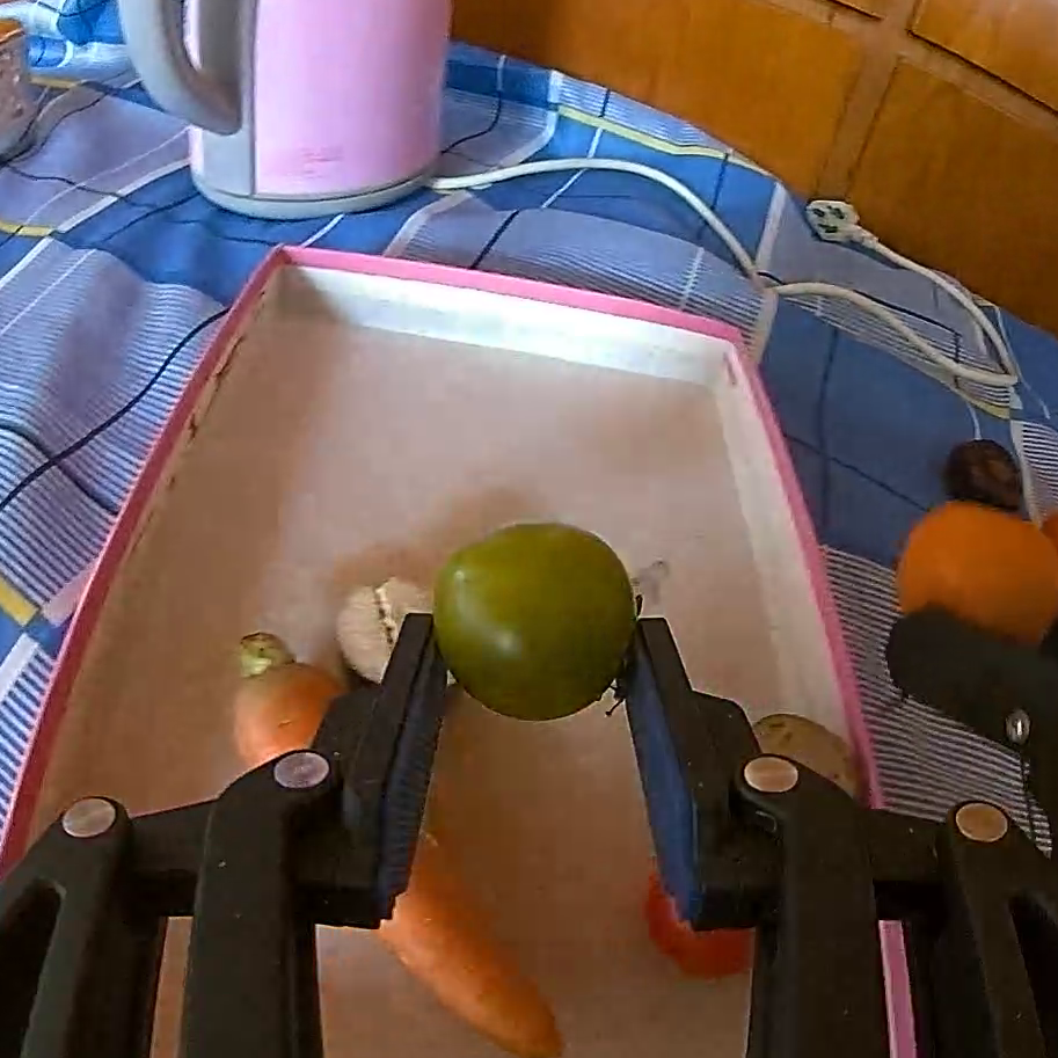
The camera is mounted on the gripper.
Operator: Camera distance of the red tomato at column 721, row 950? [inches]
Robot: 4.7 inches
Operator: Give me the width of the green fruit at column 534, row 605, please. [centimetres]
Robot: 3.1 centimetres
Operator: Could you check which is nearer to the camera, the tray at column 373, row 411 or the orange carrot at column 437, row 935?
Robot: the orange carrot
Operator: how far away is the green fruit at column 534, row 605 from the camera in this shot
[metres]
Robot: 0.102 metres
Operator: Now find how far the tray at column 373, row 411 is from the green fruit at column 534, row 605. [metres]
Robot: 0.149 metres
